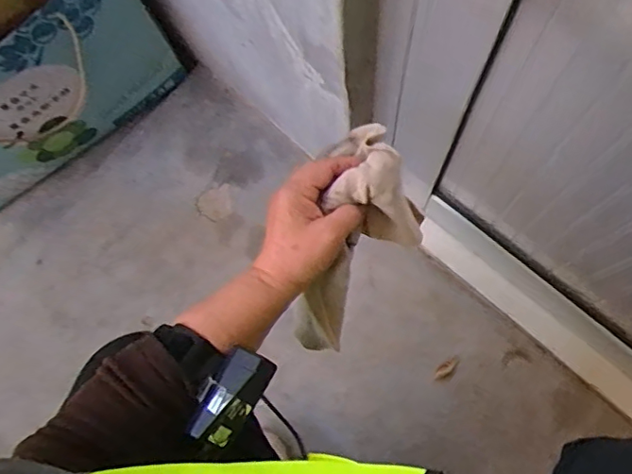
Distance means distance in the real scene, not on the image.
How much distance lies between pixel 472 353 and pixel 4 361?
72.2 cm

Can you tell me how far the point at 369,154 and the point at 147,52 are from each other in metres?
0.549

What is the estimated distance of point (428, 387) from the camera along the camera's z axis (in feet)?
2.672

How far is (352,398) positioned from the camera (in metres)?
0.815

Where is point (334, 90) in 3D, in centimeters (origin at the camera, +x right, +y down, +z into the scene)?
(2.1, -16.1, 60.8)

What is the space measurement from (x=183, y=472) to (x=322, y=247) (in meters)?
0.213

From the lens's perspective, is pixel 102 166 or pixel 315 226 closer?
pixel 315 226

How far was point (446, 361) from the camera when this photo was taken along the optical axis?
0.820 metres

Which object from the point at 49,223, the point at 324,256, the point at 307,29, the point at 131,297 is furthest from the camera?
the point at 49,223

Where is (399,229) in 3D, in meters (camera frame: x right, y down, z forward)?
(0.071, -0.006, 0.473)

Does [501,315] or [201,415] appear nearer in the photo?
[201,415]

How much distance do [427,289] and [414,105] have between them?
332 mm

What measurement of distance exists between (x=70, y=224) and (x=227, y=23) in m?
0.484

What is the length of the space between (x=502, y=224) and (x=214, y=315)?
434mm

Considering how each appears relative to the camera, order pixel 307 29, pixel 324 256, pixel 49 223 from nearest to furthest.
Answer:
pixel 324 256
pixel 307 29
pixel 49 223

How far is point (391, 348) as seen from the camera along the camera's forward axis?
0.831 metres

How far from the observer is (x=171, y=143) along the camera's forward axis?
949 mm

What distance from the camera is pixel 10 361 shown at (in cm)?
89.7

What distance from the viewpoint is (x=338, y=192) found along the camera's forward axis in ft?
1.499

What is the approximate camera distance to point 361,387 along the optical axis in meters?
0.820

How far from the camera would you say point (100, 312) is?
905 mm

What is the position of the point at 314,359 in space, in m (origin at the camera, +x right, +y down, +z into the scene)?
(-0.002, 0.187, 0.850)

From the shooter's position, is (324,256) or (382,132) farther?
(382,132)
